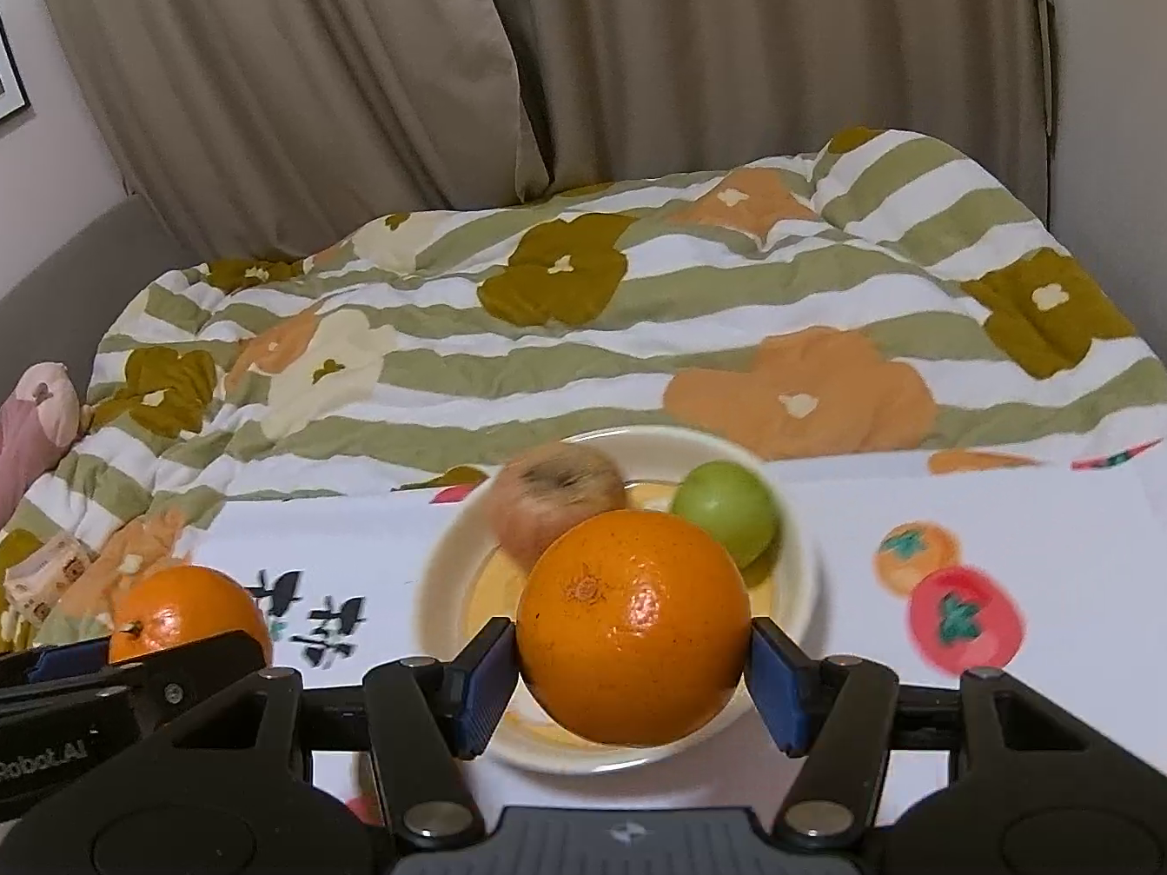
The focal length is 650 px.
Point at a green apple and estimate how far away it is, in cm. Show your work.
Position in the image: (725, 497)
Edge pixels: (689, 473), (773, 542)
Size in pixels = sqrt((773 - 689)^2 + (542 - 473)^2) = 109 px
Real size ≈ 5.1 cm
Distance from the camera = focal length * real size / size in pixels = 650 * 5.1 / 109 = 30.4 cm
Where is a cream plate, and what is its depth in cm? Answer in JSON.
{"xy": [468, 584], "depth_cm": 34.9}
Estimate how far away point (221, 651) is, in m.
0.147
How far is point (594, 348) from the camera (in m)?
0.820
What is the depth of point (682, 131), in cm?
117.4
